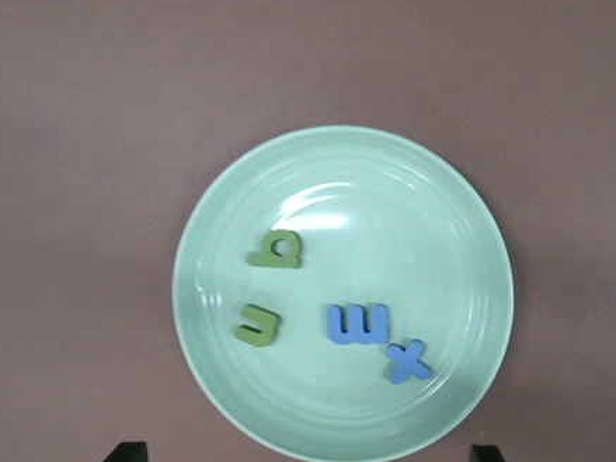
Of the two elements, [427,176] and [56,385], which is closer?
[427,176]

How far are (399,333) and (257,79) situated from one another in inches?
7.09

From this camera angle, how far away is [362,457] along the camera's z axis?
315 millimetres

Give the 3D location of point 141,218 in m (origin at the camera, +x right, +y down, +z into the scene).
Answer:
(-0.108, -0.008, 0.364)

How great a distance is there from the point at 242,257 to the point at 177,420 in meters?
0.121

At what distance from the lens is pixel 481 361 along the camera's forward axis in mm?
304

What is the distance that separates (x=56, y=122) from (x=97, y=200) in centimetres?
5.7

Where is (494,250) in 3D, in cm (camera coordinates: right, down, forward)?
(10.4, 1.1, 29.8)

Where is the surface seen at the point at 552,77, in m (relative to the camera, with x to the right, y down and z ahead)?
(0.143, -0.089, 0.314)

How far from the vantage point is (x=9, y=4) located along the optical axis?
1.236 ft

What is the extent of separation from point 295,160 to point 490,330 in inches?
5.95

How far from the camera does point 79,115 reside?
0.370 meters

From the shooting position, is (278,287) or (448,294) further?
(278,287)

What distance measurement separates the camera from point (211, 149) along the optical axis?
354 millimetres

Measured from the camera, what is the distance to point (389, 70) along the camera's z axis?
33.2 cm

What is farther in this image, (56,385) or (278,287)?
(56,385)

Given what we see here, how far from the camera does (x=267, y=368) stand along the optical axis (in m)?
0.343

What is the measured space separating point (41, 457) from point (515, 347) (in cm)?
33.2

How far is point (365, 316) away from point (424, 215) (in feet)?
0.233

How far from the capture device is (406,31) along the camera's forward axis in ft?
1.080

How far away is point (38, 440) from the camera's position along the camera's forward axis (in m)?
0.382
